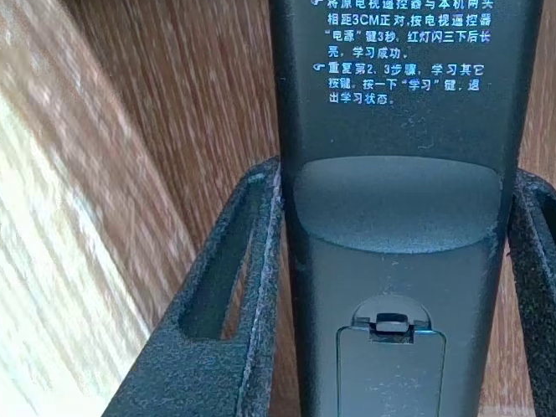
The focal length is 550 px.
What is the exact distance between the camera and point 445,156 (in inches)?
3.70

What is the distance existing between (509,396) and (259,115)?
14.4 cm

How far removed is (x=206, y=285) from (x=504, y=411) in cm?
17.0

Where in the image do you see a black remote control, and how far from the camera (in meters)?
(402, 39), 0.087 meters

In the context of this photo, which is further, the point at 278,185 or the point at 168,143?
the point at 168,143

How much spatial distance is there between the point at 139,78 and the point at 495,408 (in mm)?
179

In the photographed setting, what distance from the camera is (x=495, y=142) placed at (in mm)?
91

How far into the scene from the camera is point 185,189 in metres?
0.192

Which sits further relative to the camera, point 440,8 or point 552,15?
point 552,15

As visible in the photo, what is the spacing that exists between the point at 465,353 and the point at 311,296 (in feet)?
0.114

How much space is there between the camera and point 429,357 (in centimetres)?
11.2

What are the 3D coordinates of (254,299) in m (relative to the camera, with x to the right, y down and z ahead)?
(-0.003, 0.014, 0.086)

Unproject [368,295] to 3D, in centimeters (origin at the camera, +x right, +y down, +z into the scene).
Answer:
(1.8, 1.7, 10.8)

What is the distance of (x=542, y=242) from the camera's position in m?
0.088

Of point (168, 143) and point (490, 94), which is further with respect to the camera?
point (168, 143)

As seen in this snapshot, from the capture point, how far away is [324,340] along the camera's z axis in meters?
0.115

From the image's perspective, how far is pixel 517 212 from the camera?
0.325 feet

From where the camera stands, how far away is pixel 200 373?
7.4 centimetres
